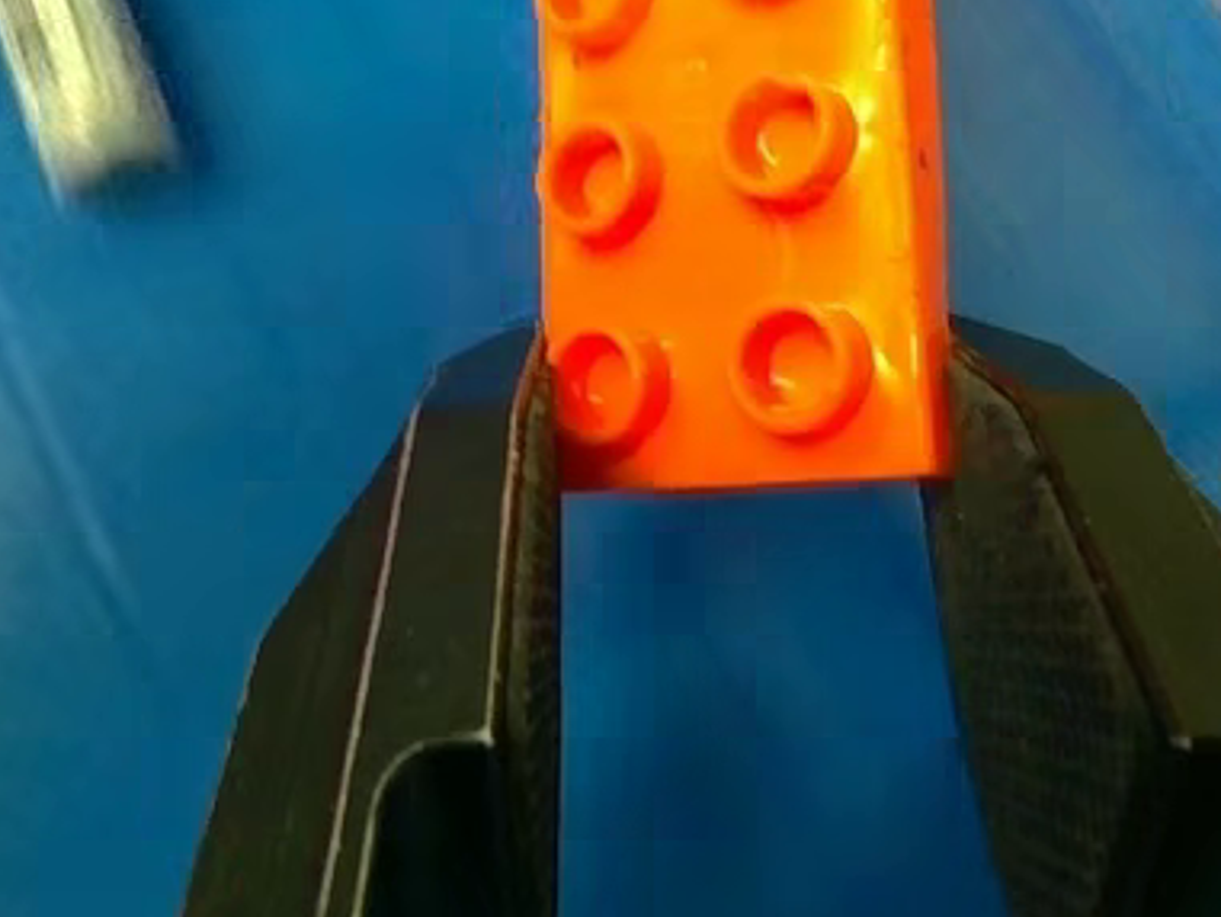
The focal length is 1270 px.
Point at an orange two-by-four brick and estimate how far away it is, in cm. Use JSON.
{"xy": [741, 68], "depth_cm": 9.3}
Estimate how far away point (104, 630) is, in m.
0.119
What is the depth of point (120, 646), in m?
0.119
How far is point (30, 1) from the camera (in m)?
0.136
